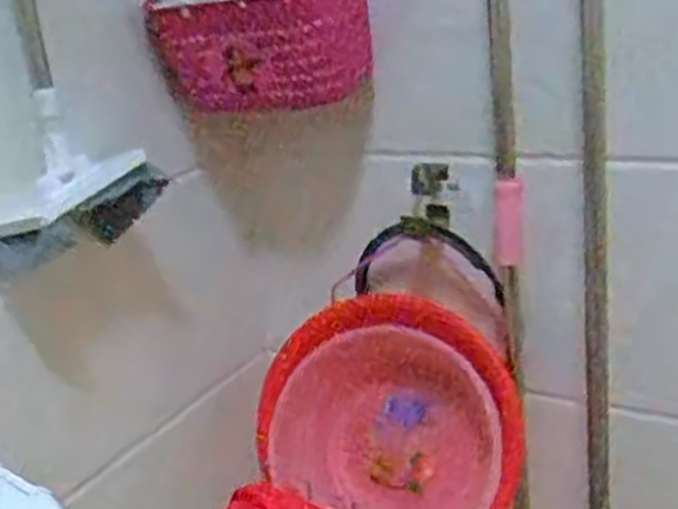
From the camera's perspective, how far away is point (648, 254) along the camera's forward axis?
1.017m

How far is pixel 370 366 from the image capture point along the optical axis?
1131 mm

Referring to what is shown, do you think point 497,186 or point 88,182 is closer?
point 88,182

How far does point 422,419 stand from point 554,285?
0.243 meters

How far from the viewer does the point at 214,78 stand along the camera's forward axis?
3.490ft

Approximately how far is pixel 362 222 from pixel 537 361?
0.969ft

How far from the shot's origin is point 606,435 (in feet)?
3.479

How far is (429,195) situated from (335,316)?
19.7 cm

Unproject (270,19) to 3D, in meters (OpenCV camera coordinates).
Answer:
(-0.075, -0.258, 0.973)

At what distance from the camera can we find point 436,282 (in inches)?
43.54

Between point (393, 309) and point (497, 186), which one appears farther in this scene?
point (393, 309)

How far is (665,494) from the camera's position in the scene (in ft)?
3.526

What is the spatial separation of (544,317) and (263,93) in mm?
433

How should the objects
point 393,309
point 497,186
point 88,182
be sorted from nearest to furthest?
point 88,182
point 497,186
point 393,309

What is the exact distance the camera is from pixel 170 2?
99.5cm

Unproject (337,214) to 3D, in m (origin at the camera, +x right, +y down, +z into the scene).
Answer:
(-0.002, -0.054, 1.212)

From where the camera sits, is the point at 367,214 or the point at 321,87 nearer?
the point at 321,87

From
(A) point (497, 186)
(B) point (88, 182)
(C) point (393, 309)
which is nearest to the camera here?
(B) point (88, 182)

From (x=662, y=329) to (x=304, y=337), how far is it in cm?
43.2

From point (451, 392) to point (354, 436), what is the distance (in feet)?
0.463

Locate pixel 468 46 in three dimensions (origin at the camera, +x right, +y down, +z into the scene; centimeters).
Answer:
(15.7, -25.5, 110.3)

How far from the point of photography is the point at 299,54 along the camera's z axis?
1004mm

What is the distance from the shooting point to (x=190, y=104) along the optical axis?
1128mm
